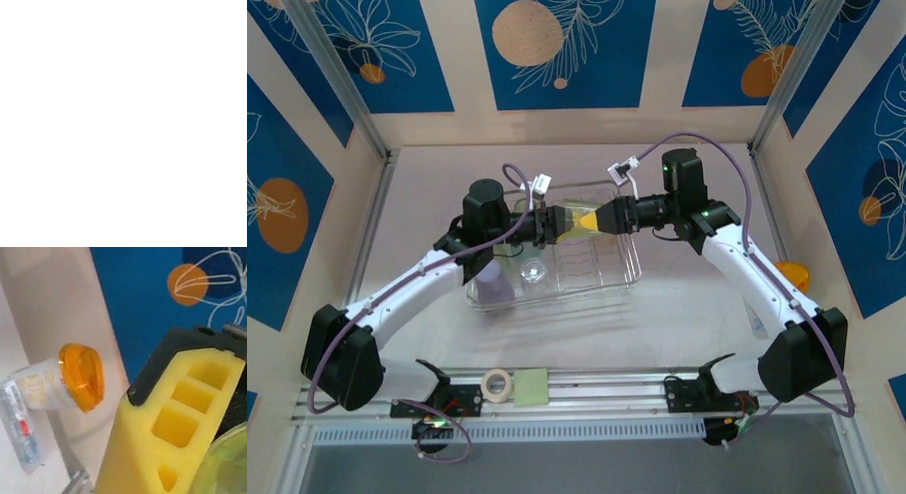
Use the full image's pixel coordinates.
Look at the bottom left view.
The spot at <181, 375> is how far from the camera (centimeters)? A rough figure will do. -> Close to 12 centimeters.
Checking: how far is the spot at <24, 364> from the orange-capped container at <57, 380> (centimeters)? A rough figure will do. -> Looks like 11 centimeters.
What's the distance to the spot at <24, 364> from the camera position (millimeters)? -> 651 millimeters.
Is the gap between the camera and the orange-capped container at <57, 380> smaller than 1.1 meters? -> yes
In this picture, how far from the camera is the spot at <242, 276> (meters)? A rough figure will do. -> Looks like 0.63 meters.
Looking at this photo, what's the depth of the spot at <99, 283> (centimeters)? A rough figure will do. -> The camera is 68 centimeters from the spot at <99, 283>.
